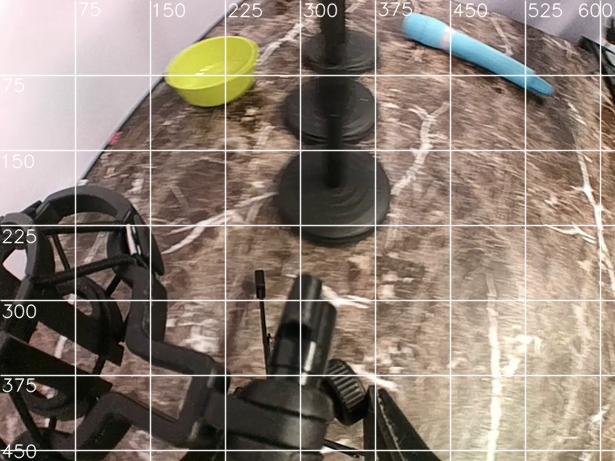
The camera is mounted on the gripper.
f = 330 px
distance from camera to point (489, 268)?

26.3 cm

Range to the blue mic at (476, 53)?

37.0 cm

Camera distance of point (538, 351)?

22.4 cm

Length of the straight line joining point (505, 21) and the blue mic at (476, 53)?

23.3 cm

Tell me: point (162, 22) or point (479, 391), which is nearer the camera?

point (479, 391)

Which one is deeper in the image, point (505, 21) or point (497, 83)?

point (505, 21)

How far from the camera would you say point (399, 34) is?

43.3 cm

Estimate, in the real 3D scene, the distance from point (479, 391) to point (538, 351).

7.0 cm

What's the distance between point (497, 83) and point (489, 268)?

28.5 cm

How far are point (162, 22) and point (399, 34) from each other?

36.6 cm

